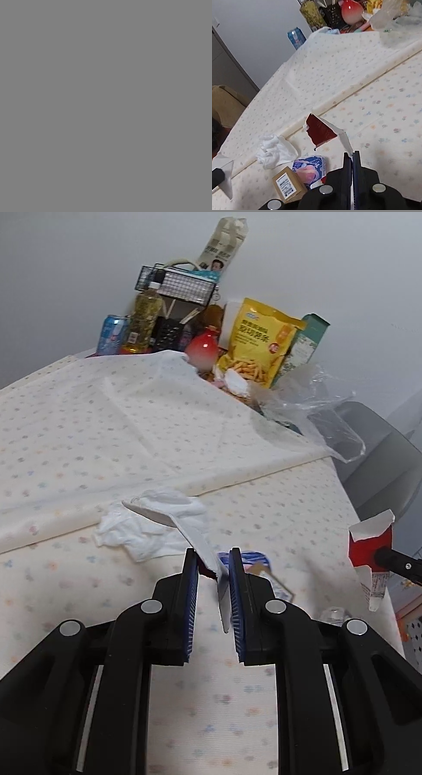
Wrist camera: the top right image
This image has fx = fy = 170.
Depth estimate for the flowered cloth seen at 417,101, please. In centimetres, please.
The camera is 22.6 centimetres from the flowered cloth seen at 417,101.

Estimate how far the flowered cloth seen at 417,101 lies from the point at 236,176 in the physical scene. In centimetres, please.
Around 41.2 centimetres.

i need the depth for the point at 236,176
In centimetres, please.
Roughly 34.2 centimetres from the viewpoint.

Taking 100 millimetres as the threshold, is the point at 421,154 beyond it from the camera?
yes

